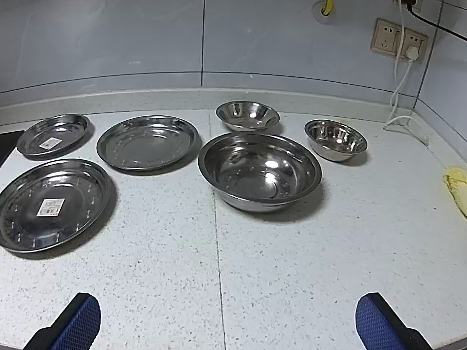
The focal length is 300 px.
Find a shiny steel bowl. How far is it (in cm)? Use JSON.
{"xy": [257, 172], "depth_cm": 46.4}
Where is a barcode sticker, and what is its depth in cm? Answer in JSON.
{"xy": [49, 209], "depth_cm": 39.3}
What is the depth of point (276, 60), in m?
0.59
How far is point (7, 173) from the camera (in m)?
0.46
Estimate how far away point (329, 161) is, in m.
0.53
